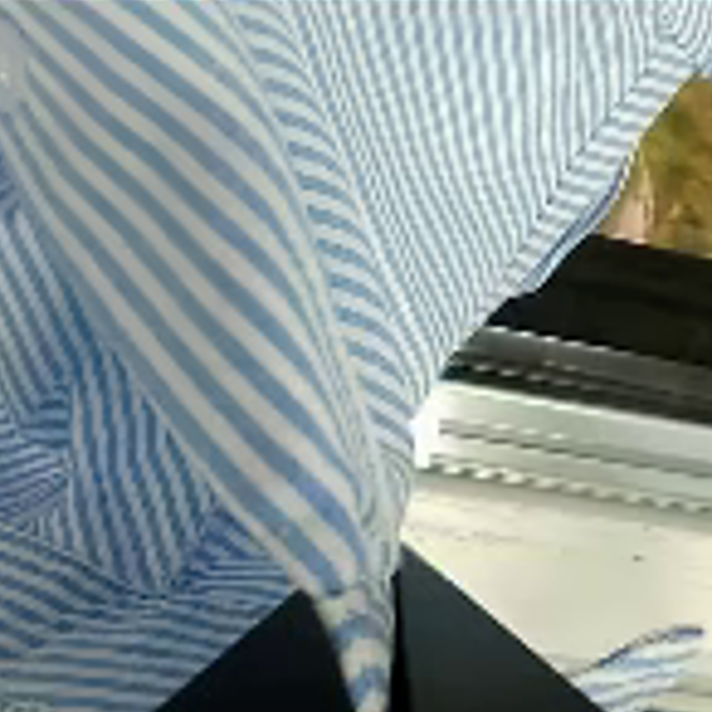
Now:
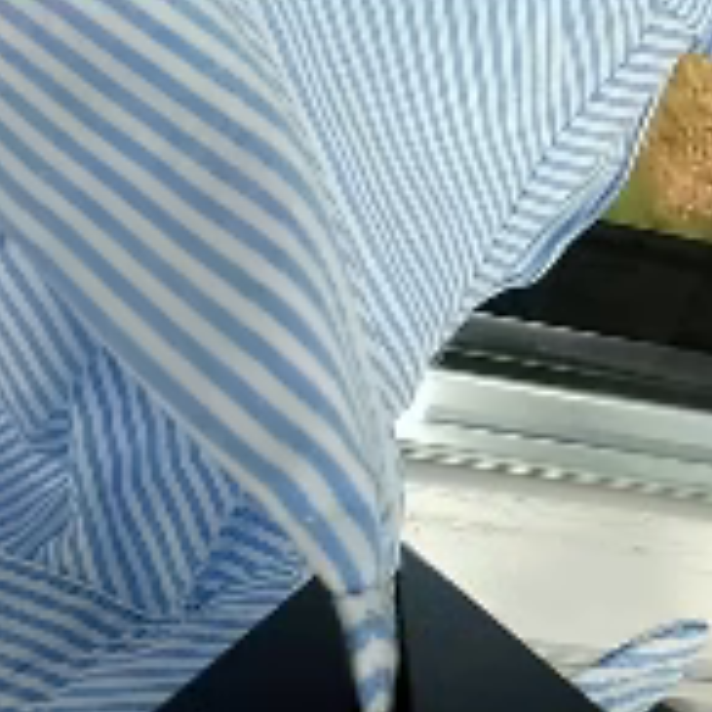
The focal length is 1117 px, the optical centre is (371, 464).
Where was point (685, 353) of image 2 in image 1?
[683, 368]
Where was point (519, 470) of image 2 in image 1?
[523, 481]
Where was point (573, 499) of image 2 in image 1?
[574, 510]
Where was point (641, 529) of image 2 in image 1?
[642, 540]
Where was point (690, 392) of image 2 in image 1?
[688, 406]
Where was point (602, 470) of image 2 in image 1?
[601, 482]
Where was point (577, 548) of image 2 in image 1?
[580, 559]
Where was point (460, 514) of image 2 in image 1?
[465, 523]
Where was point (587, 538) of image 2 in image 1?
[589, 549]
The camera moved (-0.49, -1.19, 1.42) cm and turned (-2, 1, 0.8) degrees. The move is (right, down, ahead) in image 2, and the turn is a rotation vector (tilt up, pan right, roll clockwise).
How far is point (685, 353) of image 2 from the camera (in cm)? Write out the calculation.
Same point in image 1: (683, 368)
Lens distortion: small
Corrected for the turn = (683, 368) rotated by (2, -1, -0.8) degrees = (662, 325)
Disparity in y = 325 - 353 = -28 px
Pixels from centre = 325 - 464 = -139 px
Depth = (focal length * move down - pixels from centre * move ahead) / disparity = (1117 * (-1.19) - (-139) * 1.42) / (-28) = (-1329.23 - (-197.38)) / (-28) = -1131.85 / (-28) = 40.4 cm
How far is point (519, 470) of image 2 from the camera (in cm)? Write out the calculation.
Same point in image 1: (523, 481)
Lens distortion: small
Corrected for the turn = (523, 481) rotated by (2, -1, -0.8) degrees = (503, 440)
Disparity in y = 440 - 470 = -30 px
Pixels from centre = 440 - 464 = -24 px
Depth = (focal length * move down - pixels from centre * move ahead) / disparity = (1117 * (-1.19) - (-24) * 1.42) / (-30) = (-1329.23 - (-34.08)) / (-30) = -1295.15 / (-30) = 43.2 cm
